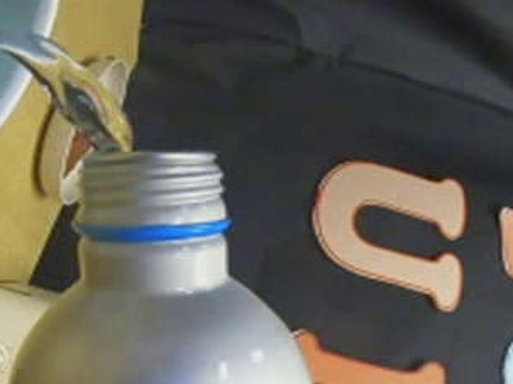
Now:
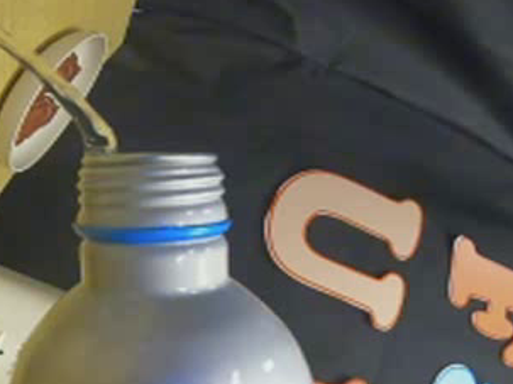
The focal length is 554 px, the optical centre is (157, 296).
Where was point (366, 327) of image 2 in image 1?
[430, 309]
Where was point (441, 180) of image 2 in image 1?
[475, 155]
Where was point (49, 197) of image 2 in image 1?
hidden
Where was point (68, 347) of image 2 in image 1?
on the gripper
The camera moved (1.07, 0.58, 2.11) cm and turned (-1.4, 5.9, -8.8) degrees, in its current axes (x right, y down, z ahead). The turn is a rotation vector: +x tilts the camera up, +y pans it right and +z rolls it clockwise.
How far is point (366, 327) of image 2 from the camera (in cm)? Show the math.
Same point in image 1: (430, 309)
Lens distortion: too large to triangulate
Estimated depth ≈ 81.8 cm
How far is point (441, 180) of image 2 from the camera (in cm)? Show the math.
Same point in image 1: (475, 155)
Lens distortion: too large to triangulate
Estimated depth ≈ 85.3 cm
